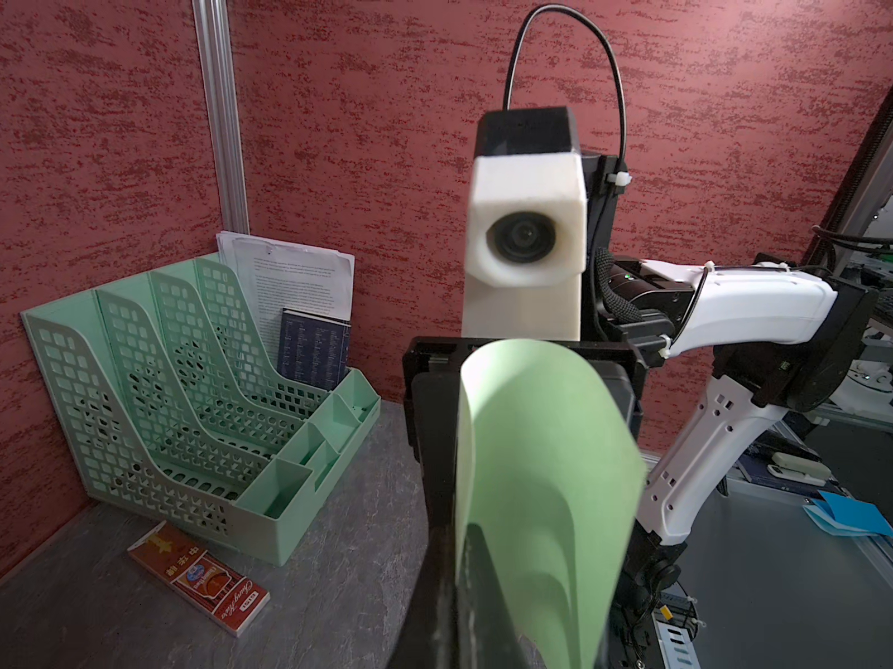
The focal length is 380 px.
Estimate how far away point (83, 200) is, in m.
0.477
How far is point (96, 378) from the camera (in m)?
0.449
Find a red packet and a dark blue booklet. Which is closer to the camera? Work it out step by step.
Red packet: pixel (172, 556), depth ≈ 48.3 cm
Dark blue booklet: pixel (313, 342), depth ≈ 71.1 cm
Depths: 48.3 < 71.1
Closer to the camera: red packet
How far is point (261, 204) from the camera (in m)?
0.727
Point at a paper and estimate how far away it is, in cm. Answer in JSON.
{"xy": [298, 277], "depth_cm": 70.0}
